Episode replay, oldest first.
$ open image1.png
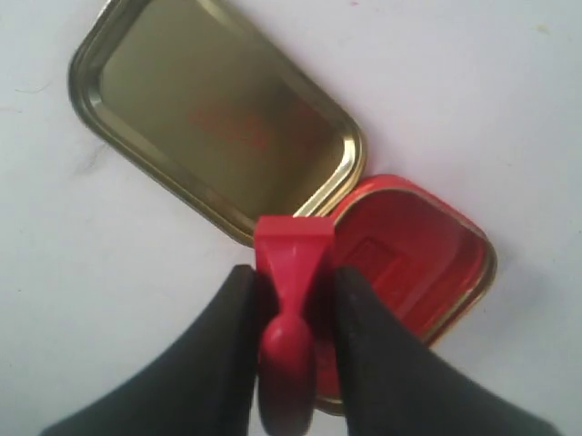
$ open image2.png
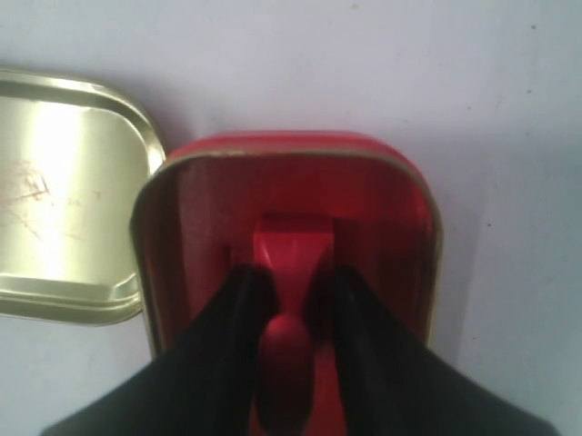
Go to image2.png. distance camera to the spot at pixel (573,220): 6.1 inches
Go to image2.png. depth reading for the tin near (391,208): 5.2 inches
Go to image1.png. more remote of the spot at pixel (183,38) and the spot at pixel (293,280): The spot at pixel (183,38)
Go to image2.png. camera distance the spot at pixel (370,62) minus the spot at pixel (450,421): 3.5 inches
